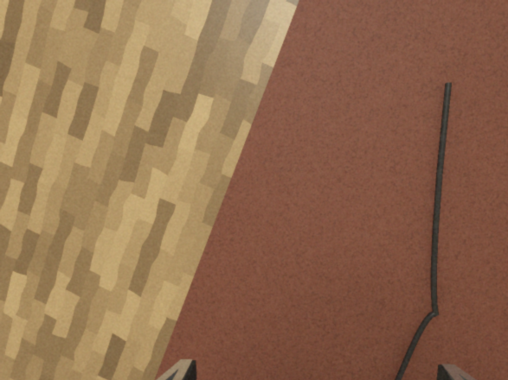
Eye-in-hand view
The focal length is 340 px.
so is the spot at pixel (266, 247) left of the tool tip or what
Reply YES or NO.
YES
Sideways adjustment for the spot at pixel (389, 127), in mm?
right 48 millimetres
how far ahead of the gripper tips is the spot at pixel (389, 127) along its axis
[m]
about 0.095 metres
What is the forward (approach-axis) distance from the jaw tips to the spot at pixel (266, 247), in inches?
about 3.8 inches
